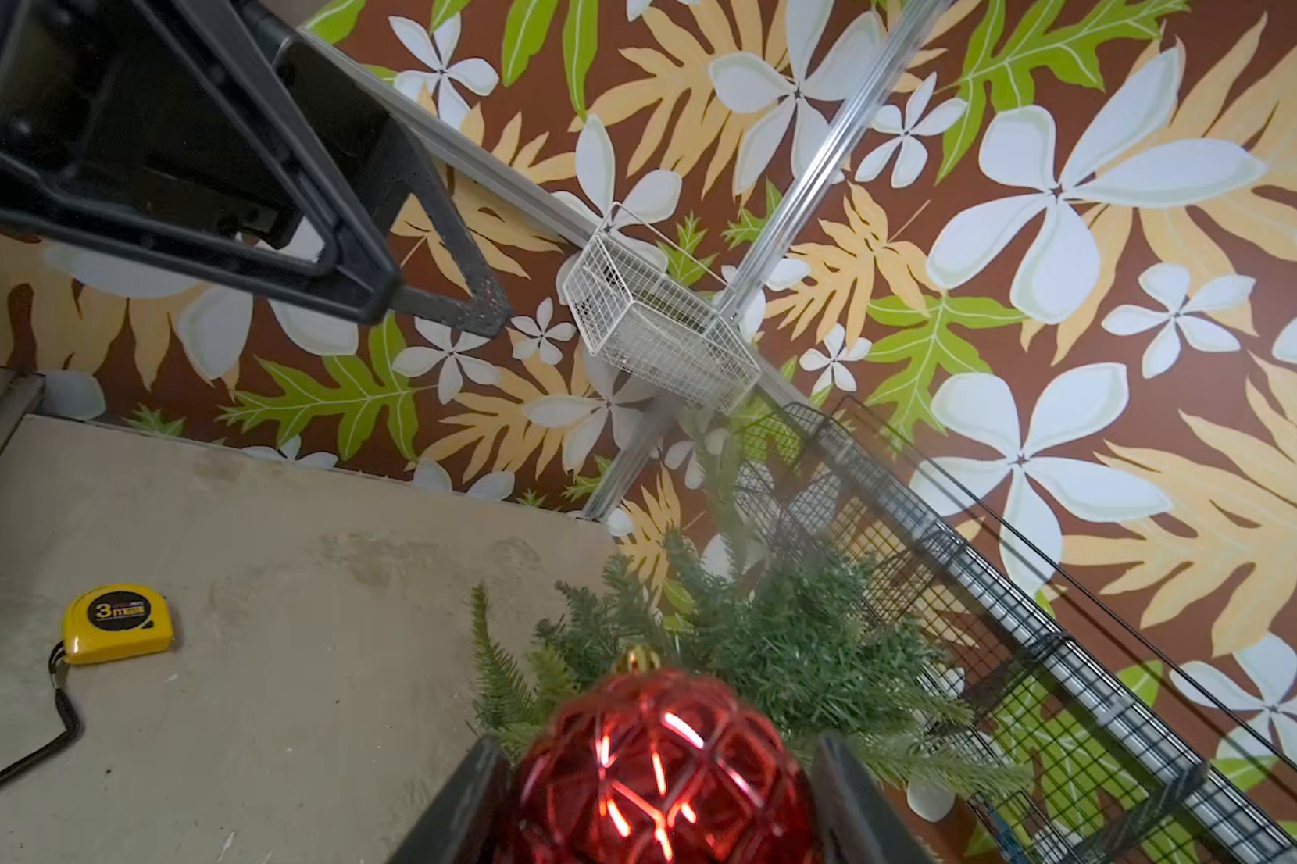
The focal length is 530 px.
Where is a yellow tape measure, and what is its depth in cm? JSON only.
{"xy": [118, 619], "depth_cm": 39.7}
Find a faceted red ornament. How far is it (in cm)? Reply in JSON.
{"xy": [659, 812], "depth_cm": 7.2}
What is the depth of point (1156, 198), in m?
0.498
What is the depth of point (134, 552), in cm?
46.6
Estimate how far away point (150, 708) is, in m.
0.390
